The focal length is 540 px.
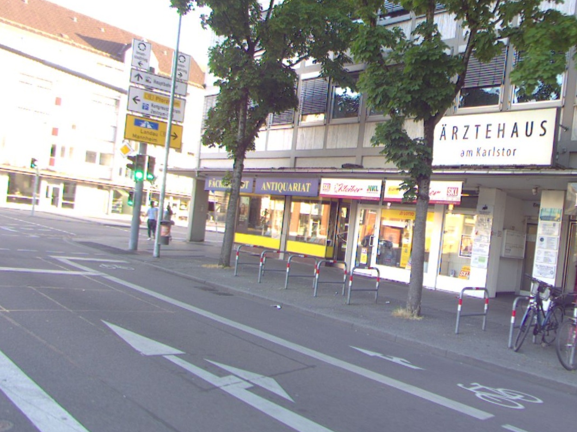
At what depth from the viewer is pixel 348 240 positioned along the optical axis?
72.7 feet

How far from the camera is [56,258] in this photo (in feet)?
49.7

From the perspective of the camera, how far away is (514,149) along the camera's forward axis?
11635mm

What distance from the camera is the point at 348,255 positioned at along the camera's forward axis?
18037mm

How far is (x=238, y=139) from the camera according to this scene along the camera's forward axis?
16149 millimetres

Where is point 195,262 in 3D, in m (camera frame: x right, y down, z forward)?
(-2.94, 1.46, 18.16)

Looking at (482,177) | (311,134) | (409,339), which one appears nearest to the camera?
(409,339)

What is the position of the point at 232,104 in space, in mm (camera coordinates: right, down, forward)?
(-1574, -3141, 16495)

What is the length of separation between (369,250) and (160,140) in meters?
8.15

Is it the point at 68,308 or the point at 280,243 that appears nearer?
the point at 68,308

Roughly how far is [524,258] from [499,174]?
452cm

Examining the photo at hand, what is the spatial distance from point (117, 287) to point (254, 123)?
6733 millimetres

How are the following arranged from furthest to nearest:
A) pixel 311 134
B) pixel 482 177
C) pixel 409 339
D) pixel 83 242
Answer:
pixel 83 242 > pixel 311 134 > pixel 482 177 > pixel 409 339

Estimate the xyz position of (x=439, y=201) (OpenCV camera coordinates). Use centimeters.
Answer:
(387, -38, 1338)

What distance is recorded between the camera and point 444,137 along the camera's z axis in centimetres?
1322

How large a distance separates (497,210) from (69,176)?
181 feet

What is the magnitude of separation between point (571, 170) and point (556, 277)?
3041mm

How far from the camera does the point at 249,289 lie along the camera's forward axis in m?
12.6

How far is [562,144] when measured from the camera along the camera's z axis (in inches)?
491

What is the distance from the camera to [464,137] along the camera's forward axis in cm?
1281

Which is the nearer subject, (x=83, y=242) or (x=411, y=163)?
(x=411, y=163)

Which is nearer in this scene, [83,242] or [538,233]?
[538,233]

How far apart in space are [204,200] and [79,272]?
14.0m
